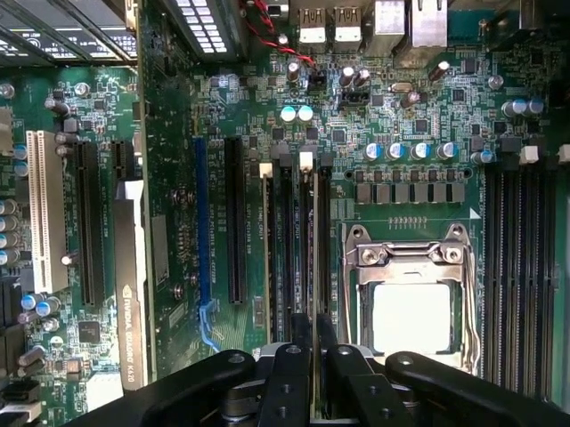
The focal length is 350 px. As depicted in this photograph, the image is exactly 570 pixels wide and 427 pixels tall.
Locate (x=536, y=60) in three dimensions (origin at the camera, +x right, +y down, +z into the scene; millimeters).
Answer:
(140, -87, 192)

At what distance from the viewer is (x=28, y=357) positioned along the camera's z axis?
192mm

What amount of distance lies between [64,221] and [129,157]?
0.052m

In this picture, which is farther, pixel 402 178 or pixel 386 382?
pixel 402 178

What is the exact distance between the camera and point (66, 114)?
0.193 metres

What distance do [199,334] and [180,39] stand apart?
0.484 feet

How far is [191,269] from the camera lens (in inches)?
6.80

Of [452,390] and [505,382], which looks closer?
[452,390]

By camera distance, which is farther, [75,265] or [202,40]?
[75,265]

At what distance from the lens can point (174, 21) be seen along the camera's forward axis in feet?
0.482

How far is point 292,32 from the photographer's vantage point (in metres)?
0.184

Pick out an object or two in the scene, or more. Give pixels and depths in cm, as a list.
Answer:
- graphics card (128,277): 12.8 cm
- green motherboard (177,222): 15.5 cm
- CPU socket (409,311): 19.2 cm

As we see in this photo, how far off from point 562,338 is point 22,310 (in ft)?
1.010

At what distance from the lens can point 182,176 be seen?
0.529ft

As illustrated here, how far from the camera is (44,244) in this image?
18.2cm

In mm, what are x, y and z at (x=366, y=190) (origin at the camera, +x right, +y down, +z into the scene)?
(44, -14, 190)

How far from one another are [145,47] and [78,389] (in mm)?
191

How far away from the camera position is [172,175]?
14.9 cm
